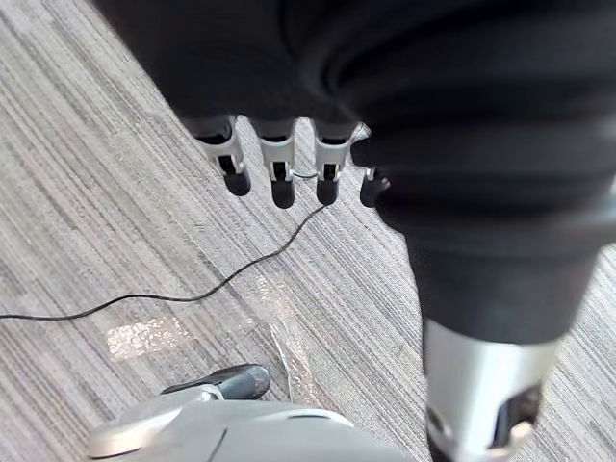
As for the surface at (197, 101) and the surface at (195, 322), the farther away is the surface at (195, 322).
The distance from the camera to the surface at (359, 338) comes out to 59 centimetres.
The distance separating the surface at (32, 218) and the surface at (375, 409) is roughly 73 centimetres.
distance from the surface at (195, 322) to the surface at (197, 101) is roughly 53 centimetres
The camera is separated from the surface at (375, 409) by 58 centimetres.
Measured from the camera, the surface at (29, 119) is 54 centimetres away.
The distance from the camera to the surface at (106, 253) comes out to 53 centimetres.
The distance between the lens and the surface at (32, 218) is 52 centimetres.
